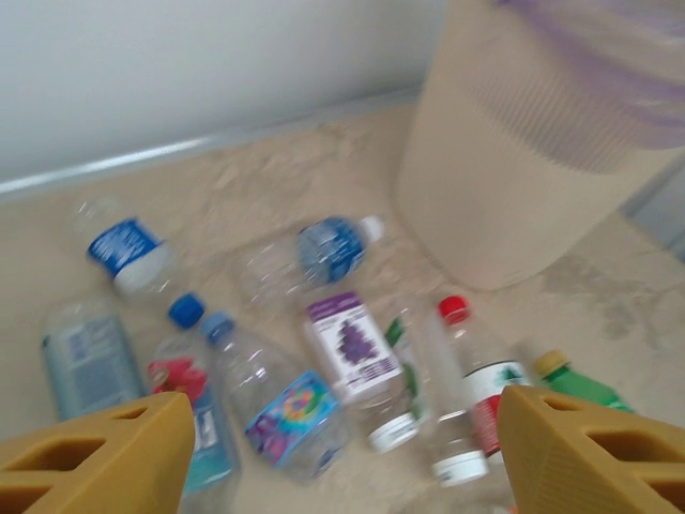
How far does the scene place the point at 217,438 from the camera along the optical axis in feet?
0.98

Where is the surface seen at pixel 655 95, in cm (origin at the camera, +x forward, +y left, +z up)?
(27.1, -20.9, 10.4)

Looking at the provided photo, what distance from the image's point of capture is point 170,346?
1.096 ft

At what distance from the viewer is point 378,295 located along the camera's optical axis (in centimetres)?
46.4

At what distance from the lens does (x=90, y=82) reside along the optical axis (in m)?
0.51

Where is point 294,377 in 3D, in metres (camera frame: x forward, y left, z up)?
(0.345, 0.036, -0.102)

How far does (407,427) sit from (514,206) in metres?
0.21

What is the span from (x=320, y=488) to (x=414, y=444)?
9.1cm

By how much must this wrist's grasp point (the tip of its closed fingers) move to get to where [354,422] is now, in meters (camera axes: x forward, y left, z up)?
(0.272, -0.014, -0.114)

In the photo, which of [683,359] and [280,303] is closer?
[280,303]

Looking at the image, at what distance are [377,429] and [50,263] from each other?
357mm

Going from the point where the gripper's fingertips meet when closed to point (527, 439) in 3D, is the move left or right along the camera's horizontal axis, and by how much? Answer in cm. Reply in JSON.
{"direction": "right", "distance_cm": 3.5}

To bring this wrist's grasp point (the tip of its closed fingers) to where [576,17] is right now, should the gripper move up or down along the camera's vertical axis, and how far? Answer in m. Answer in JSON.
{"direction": "up", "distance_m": 0.181}

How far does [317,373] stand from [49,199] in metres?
0.36

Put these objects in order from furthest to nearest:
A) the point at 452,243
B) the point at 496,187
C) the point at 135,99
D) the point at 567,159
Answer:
the point at 135,99
the point at 452,243
the point at 496,187
the point at 567,159

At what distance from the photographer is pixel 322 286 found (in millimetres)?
415

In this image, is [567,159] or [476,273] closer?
[567,159]

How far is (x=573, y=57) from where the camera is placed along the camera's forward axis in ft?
0.89

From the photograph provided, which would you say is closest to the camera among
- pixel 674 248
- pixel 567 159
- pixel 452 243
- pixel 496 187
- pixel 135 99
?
pixel 567 159

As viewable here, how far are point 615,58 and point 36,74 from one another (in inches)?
22.50

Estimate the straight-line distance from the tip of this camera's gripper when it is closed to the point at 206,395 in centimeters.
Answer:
25.0

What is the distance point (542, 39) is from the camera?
0.28 m

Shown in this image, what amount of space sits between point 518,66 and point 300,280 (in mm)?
255

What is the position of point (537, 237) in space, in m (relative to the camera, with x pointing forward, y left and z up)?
(0.411, -0.198, 0.017)

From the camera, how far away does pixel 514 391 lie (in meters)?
0.09

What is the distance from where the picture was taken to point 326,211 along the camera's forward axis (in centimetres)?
52.8

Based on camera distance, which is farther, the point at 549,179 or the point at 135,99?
the point at 135,99
